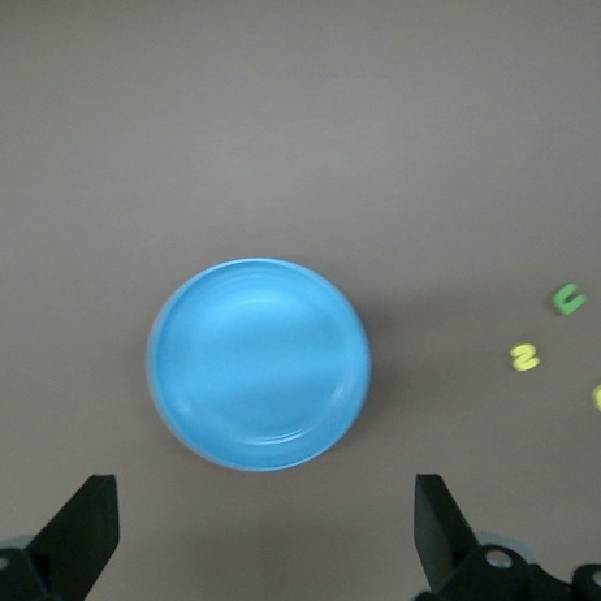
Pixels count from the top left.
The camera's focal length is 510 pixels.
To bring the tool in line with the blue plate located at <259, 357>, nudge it left.
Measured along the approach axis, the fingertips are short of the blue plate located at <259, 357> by 30.7 centimeters.
